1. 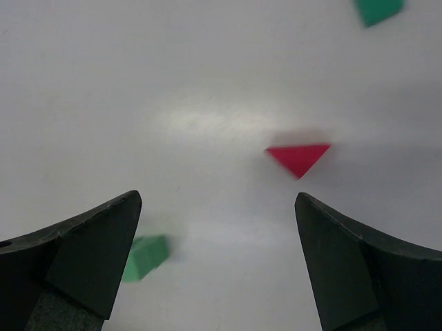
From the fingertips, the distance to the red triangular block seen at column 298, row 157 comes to 4.8 inches.
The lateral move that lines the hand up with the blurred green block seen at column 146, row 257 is 3.2 inches left.
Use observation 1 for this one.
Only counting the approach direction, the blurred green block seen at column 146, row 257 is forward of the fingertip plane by 1.1 inches.
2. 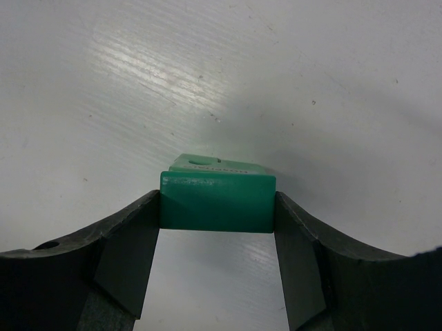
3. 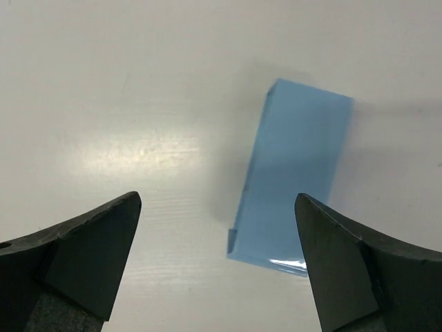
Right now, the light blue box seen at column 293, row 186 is 4.1 inches from the gripper tips.
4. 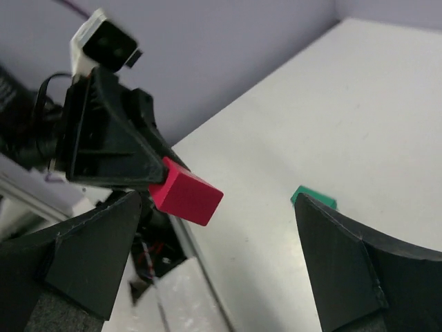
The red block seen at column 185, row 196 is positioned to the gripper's left.
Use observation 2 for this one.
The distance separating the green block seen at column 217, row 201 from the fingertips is 0.3 inches.
